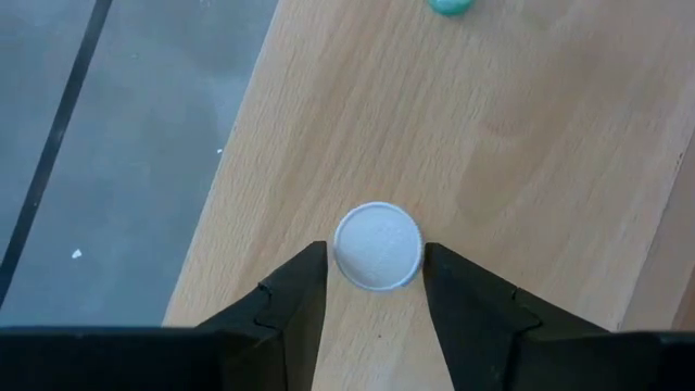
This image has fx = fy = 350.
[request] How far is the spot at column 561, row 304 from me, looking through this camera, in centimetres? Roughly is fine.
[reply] Approximately 15 centimetres.
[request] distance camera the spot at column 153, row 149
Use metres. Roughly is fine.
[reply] Approximately 1.12 metres.
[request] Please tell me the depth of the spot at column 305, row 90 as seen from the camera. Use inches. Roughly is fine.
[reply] Approximately 7 inches.
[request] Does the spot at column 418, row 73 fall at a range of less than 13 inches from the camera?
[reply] Yes.
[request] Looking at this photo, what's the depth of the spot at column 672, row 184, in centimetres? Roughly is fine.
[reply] Approximately 14 centimetres.
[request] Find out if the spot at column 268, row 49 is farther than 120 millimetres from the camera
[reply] Yes.
